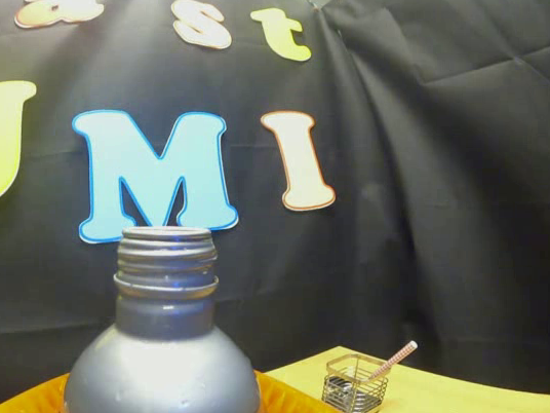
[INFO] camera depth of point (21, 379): 39.3 centimetres.
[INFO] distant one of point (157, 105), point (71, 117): Point (157, 105).
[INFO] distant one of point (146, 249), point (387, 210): Point (387, 210).
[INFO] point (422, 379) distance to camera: 52.2 centimetres.
